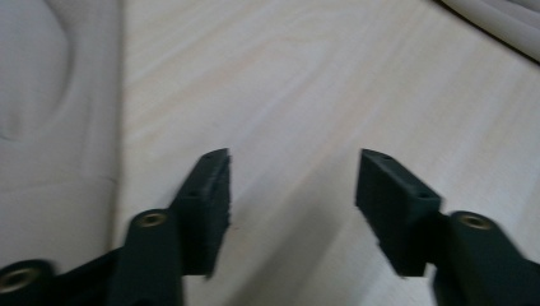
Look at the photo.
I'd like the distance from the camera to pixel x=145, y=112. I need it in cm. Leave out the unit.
14.0
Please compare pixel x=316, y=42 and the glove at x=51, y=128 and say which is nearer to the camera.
glove at x=51, y=128
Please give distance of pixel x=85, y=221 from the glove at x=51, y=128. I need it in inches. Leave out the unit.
2.2
